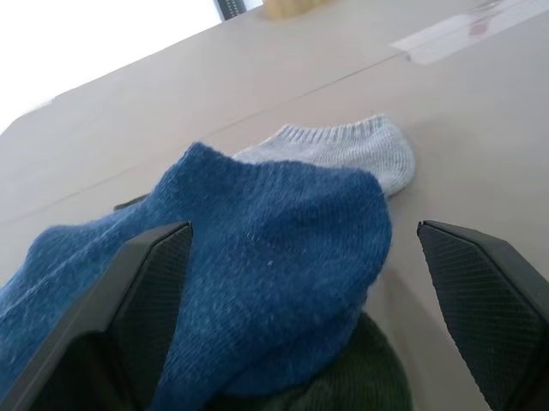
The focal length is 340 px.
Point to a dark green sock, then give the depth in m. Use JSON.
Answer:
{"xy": [360, 385], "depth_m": 0.097}

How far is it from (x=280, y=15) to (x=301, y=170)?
17.56 inches

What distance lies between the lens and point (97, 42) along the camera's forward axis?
696 mm

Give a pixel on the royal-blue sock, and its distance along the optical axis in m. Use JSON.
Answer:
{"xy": [283, 256], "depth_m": 0.114}

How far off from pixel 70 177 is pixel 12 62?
57.9cm

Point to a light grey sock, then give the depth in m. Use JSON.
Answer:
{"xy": [360, 151], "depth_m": 0.172}

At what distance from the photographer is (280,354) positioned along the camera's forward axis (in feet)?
0.33

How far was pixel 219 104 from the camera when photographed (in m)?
0.32

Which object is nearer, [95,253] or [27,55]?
[95,253]

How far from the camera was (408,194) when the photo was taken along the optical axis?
0.16 metres

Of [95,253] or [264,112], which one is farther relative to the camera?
[264,112]

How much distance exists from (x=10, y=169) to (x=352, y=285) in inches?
18.21

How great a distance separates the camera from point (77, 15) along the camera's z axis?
2.183ft

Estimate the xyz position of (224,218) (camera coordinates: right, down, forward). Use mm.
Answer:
(-20, 4, 132)

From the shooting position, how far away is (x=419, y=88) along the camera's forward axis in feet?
0.73

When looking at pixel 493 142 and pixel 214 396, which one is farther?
pixel 493 142

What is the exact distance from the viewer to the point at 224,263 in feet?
0.39

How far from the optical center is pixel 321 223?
119 mm

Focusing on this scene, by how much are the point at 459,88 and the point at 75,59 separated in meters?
0.77

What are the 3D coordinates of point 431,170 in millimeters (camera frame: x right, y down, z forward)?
(76, -18, 164)
